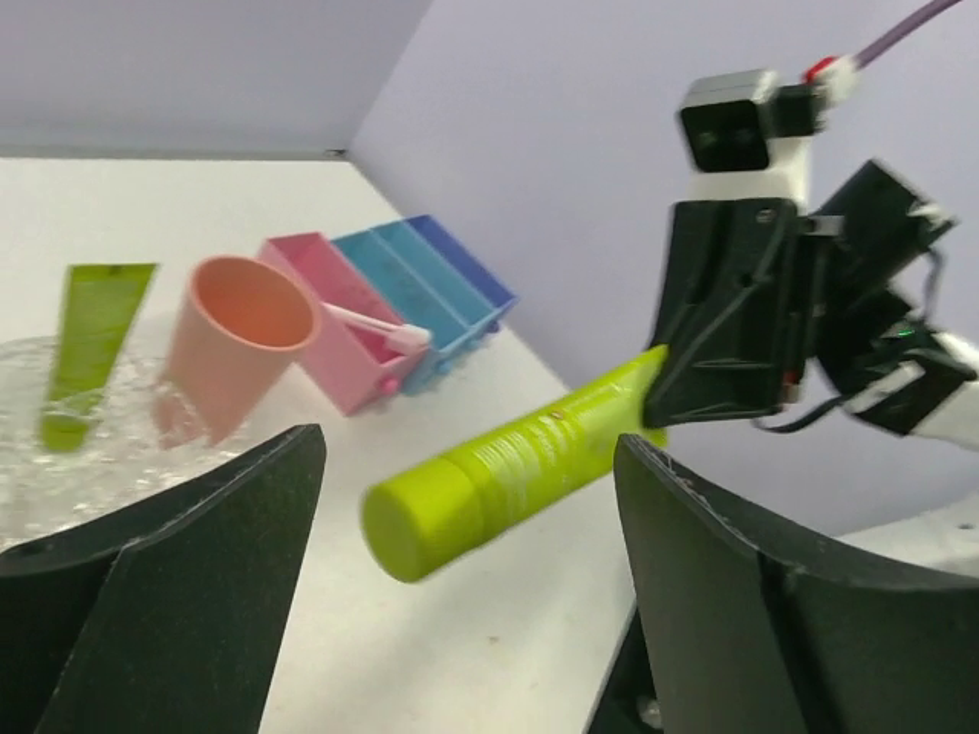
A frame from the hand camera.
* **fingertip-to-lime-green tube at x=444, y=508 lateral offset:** left: 0.6cm
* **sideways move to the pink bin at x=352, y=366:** left: 11.9cm
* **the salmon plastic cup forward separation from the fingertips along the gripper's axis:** 23.1cm
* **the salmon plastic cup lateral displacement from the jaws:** left: 17.5cm
